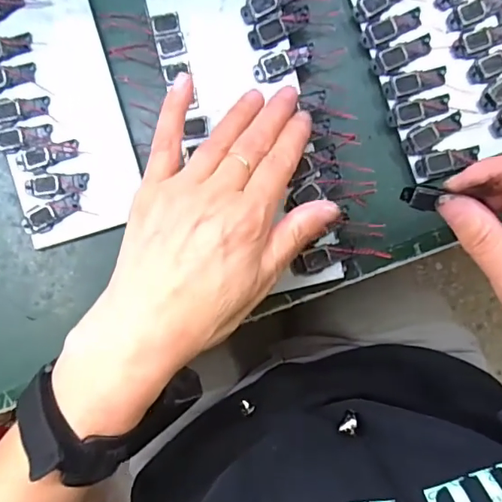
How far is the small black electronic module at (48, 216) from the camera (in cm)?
32.9
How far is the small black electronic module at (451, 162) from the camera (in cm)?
31.9
